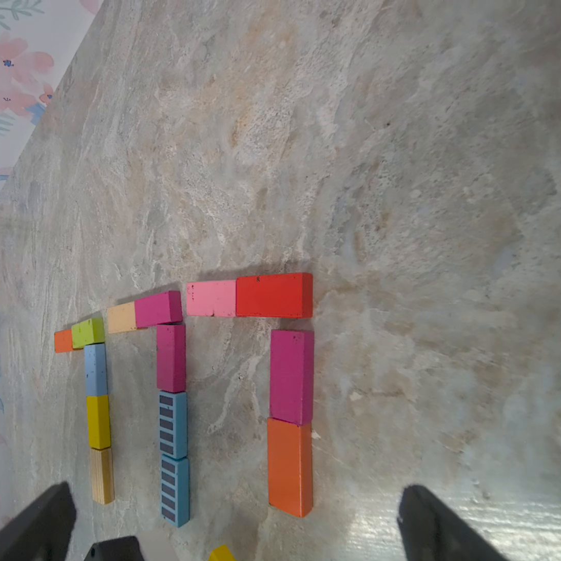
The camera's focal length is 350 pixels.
Prompt: How far does the hand have to reach forward to get level with the magenta block at 292,376? Tell me briefly.
Response: About 14 centimetres along the axis.

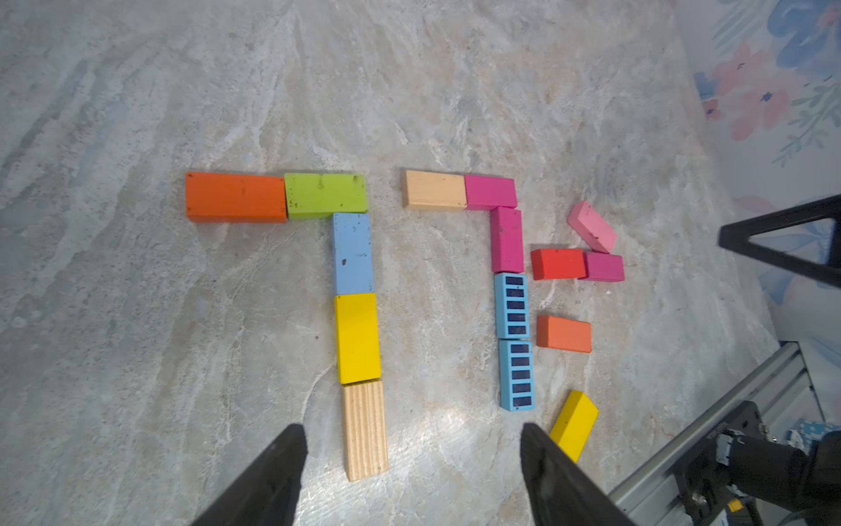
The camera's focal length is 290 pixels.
Prompt: How far does the hand have to reach forward to get level with the orange block at 235,197? Tell me briefly.
Response: About 14 centimetres along the axis.

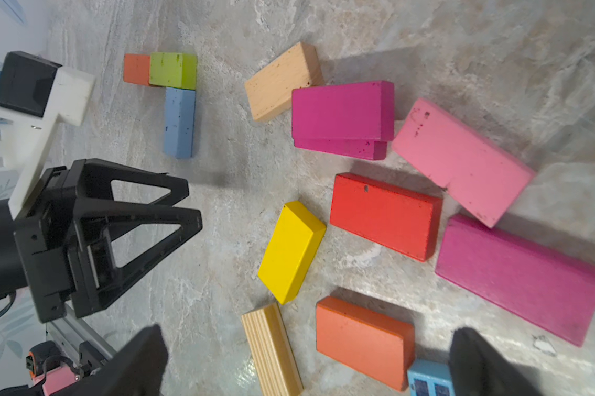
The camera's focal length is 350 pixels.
Prompt: How far does the hand have to reach forward to get level with the light blue block at 179,124? Tell me briefly.
Response: About 23 centimetres along the axis.

